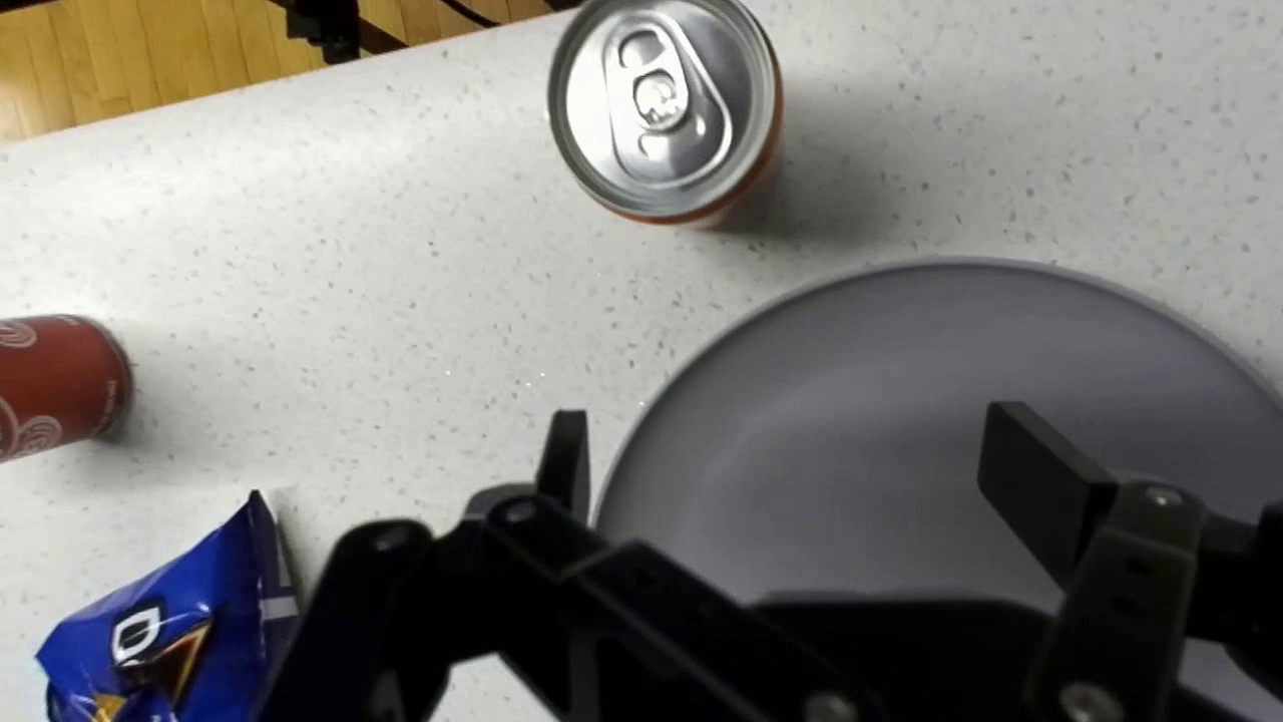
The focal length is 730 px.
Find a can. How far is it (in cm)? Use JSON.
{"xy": [666, 93], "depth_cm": 16.9}
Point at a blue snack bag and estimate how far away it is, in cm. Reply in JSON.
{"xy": [162, 655], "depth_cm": 28.1}
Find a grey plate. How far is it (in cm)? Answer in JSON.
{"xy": [795, 469], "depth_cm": 27.8}
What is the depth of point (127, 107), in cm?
128.4
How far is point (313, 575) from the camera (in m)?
0.327
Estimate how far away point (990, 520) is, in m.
0.269
